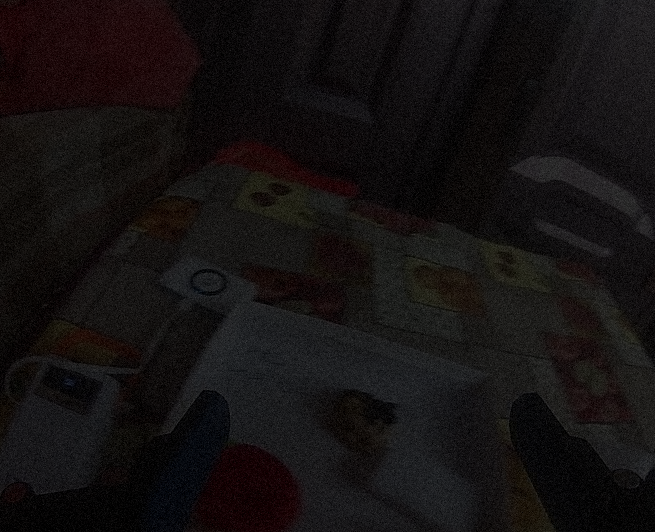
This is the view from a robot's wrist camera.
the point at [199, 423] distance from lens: 9 centimetres
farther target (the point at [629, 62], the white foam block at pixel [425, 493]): the point at [629, 62]
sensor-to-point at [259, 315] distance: 35 centimetres
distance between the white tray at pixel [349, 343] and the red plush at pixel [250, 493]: 18 centimetres
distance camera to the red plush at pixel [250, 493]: 20 centimetres
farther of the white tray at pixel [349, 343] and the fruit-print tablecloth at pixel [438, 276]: the fruit-print tablecloth
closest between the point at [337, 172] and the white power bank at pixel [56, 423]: the white power bank at pixel [56, 423]
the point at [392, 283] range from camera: 50 centimetres
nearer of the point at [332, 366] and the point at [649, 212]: the point at [332, 366]
